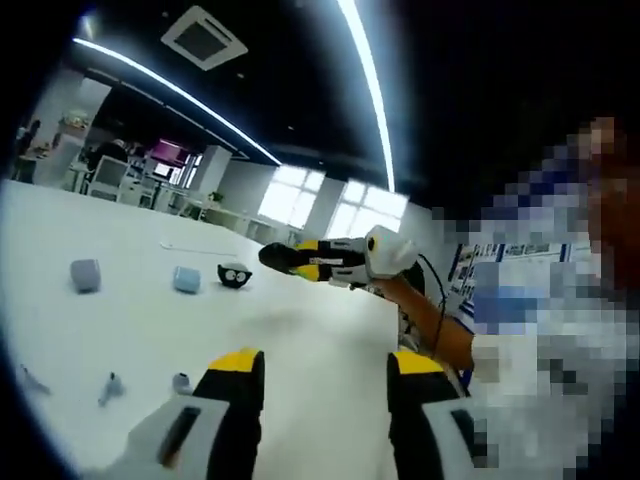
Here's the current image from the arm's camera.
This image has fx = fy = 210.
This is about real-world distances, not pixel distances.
The straight-line distance between point [436, 251] and point [300, 320] is 4.7 m.
Of the two, point [453, 252] and point [344, 312], the one nearest the camera is point [344, 312].
Point [436, 251] lies at roughly 4.3 m from the camera.
Along the camera's viewing axis, point [388, 155] is 3.0 m out.
The estimated depth of point [300, 320] from the camera is 0.4 m.
